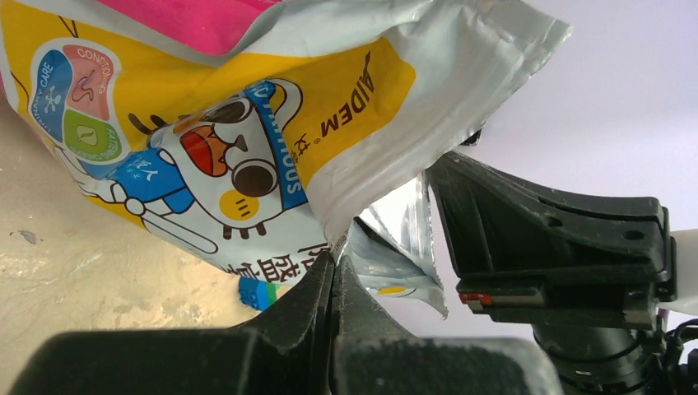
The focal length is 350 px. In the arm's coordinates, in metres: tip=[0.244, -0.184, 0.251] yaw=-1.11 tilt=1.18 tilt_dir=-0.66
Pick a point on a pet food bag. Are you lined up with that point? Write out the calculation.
Pet food bag: at (239, 148)
Going straight down, the gripper lands at: (92, 193)
Gap right in the picture ≈ 0.034 m
Gap up in the picture ≈ 0.029 m
Picture right, in the arm's axes = (cos(yaw), sin(yaw)) = (cos(-1.11), sin(-1.11)) = (0.445, -0.896)
Picture up, in the arm's axes = (-sin(yaw), cos(yaw)) = (0.896, 0.445)
Move = gap right × picture right + gap up × picture up = 0.034 × (0.445, -0.896) + 0.029 × (0.896, 0.445) = (0.041, -0.018) m
Target = tip + move = (0.244, -0.184) + (0.041, -0.018) = (0.285, -0.202) m
Length of the move = √(0.041² + (-0.018)²) = 0.045 m
Lined up (within 0.02 m)? 0.045 ≥ 0.02, so no
